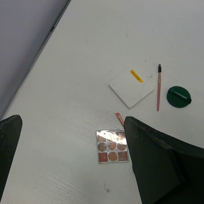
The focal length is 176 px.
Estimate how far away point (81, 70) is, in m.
0.445
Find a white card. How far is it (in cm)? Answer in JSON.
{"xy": [131, 88], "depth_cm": 40.6}
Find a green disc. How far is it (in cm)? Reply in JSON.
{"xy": [179, 97], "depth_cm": 39.1}
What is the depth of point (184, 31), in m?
0.451
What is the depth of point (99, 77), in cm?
43.4
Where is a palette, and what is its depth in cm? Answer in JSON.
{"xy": [112, 146], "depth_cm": 37.6}
